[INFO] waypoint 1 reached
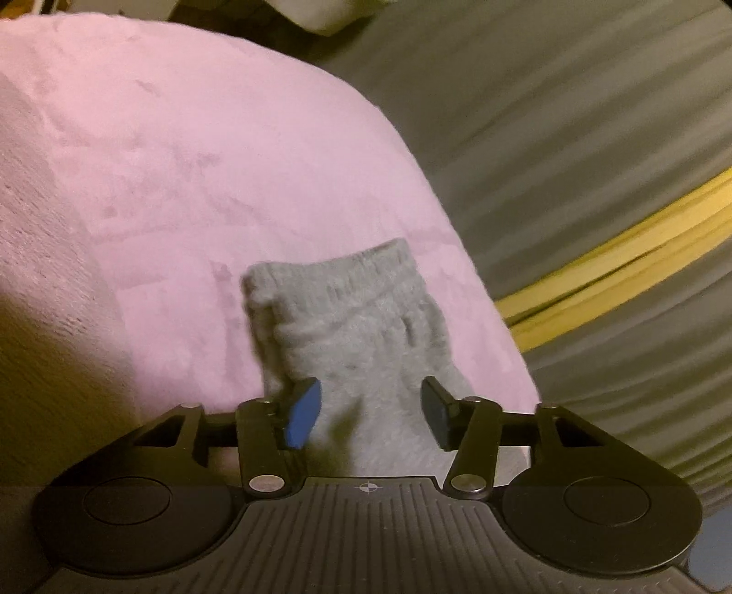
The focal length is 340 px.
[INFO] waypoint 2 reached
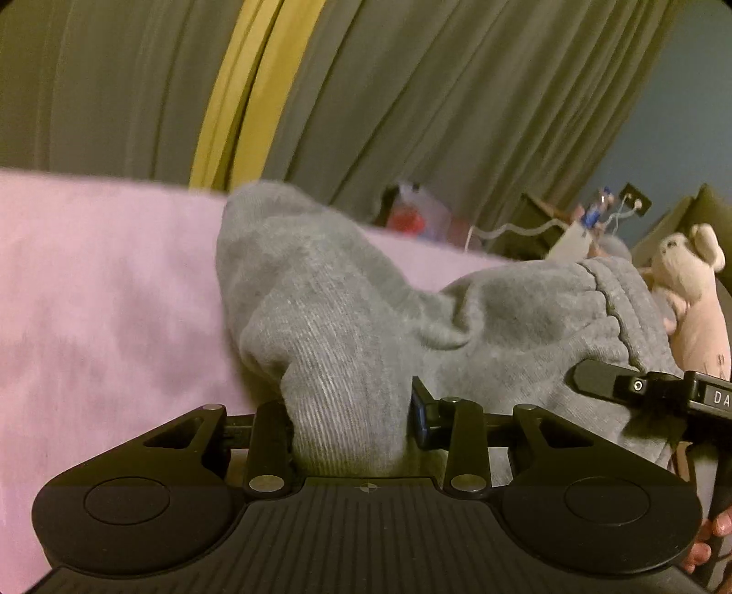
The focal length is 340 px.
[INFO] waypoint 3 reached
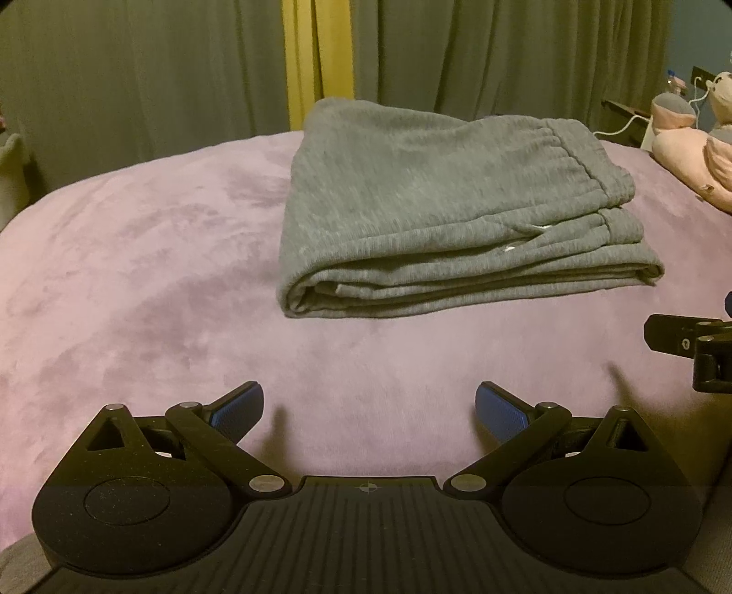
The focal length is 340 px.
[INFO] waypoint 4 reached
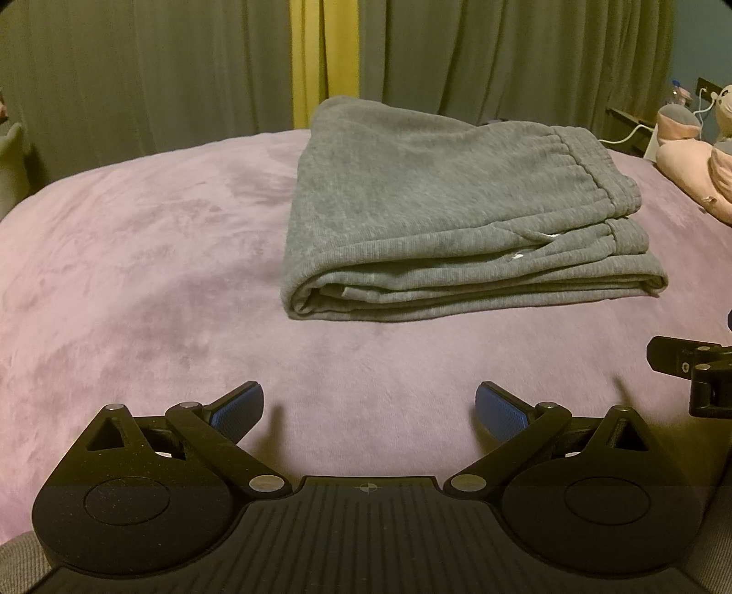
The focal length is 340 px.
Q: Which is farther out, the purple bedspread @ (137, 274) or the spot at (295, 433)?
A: The purple bedspread @ (137, 274).
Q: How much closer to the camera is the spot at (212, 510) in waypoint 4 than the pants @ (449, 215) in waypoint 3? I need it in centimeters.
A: 16.8 cm.
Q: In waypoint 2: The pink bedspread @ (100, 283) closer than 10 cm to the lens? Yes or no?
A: No.
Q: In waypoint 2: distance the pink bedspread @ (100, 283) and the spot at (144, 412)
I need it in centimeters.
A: 13.2 cm.
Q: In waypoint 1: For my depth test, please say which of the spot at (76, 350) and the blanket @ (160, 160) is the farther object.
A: The blanket @ (160, 160).
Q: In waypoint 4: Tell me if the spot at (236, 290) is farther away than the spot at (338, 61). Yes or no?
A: No.
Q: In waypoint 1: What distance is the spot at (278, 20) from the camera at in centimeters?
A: 104.6 cm.
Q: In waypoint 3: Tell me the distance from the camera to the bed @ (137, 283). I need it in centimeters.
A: 25.6 cm.
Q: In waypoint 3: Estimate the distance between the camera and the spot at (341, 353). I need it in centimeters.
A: 21.6 cm.
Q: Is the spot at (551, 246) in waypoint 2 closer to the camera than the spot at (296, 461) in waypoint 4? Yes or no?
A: No.
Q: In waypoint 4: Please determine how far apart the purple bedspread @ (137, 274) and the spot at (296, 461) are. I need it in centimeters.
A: 21.9 cm.
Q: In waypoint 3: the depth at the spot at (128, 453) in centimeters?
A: 6.0 cm.
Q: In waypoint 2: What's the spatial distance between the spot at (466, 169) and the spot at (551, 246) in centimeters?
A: 49.3 cm.
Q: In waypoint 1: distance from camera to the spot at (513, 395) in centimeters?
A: 48.2 cm.
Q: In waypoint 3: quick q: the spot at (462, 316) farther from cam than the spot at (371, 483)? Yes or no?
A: Yes.
